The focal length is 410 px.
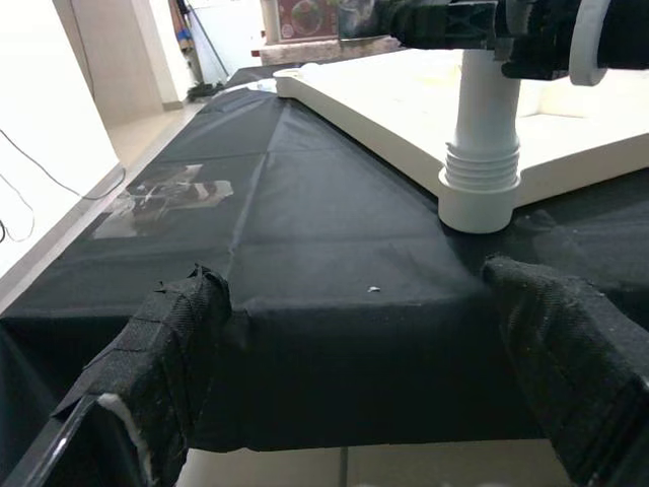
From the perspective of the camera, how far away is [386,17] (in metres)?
0.245

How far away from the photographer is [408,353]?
9.24 inches

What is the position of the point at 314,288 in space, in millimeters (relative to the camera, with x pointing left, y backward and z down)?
(7, -262, 29)

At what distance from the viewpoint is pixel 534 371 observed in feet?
0.272

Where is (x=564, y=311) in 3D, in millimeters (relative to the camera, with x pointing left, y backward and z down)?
(-43, -75, 13)

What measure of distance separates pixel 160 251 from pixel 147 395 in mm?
272

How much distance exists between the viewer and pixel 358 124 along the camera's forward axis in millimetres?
474

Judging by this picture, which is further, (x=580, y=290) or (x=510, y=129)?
(x=510, y=129)

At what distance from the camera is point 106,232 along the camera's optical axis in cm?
35.2

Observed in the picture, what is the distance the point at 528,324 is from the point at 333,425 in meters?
0.203

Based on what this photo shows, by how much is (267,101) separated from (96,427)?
2.248 feet

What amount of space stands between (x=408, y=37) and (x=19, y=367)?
314 mm

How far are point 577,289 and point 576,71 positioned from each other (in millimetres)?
163

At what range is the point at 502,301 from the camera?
0.320ft

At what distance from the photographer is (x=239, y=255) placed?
30.3 centimetres

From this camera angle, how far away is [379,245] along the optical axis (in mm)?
297

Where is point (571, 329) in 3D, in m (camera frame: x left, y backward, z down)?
(-0.043, -0.072, 0.015)

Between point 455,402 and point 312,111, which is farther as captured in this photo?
point 312,111

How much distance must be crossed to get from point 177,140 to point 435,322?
0.461 m

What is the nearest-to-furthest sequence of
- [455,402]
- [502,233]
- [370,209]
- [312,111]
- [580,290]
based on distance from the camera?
[580,290], [455,402], [502,233], [370,209], [312,111]

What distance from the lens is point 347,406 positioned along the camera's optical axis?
0.829 ft

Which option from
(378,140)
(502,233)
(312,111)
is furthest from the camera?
(312,111)

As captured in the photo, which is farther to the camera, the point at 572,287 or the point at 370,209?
the point at 370,209
